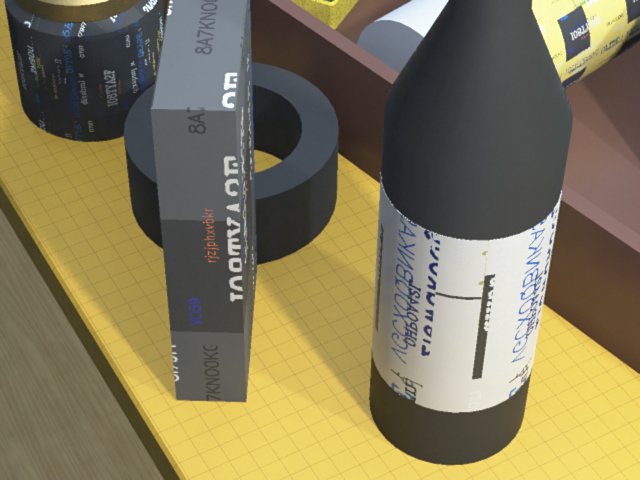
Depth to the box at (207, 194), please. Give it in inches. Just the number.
25.5
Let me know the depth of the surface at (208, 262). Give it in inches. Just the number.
26.7
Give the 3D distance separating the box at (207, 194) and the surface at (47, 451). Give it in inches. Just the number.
43.3
